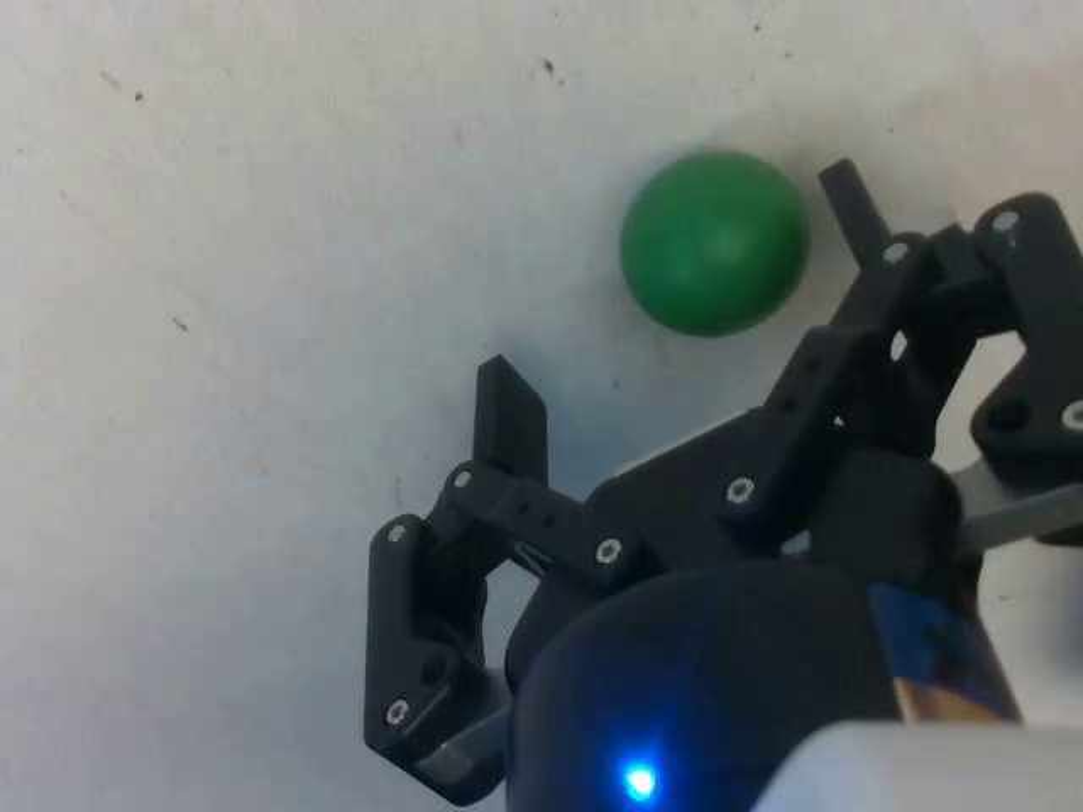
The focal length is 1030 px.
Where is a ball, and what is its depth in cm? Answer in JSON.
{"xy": [711, 244], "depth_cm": 22.1}
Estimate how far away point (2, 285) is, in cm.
28.1
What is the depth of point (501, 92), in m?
0.24
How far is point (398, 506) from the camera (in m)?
0.33
